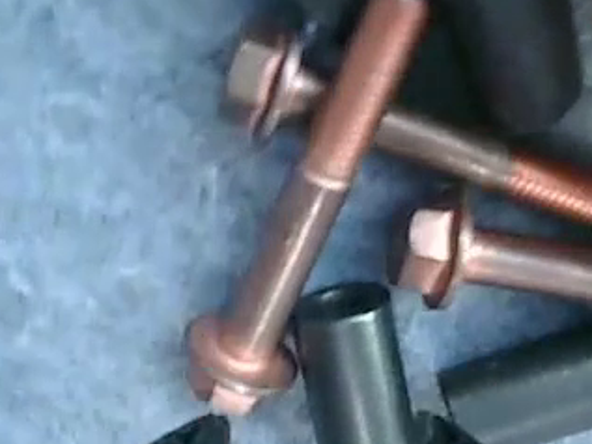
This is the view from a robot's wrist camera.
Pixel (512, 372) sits 14.6 cm from the camera.
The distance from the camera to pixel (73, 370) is 15.4 cm.
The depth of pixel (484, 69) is 12.7 cm.
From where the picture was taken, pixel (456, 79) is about 14.2 cm away.
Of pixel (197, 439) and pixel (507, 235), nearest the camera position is pixel (197, 439).
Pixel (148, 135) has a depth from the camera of 14.4 cm.
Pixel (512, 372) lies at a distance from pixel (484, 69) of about 5.3 cm.
